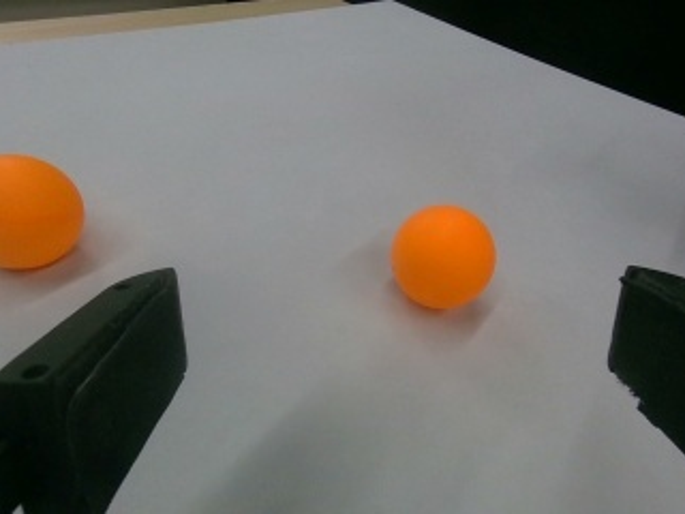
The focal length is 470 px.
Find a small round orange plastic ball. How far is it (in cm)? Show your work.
Location: (13, 204)
Edge pixels: (13, 155), (13, 268)
Size in pixels = 268 − 155 = 113 px
True size ≈ 3.8 cm
Depth = focal length × true size / size in pixels = 470 × 3.8 / 113 = 15.8 cm
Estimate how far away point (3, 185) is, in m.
0.149
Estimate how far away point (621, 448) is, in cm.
15.5
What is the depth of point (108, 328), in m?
0.062
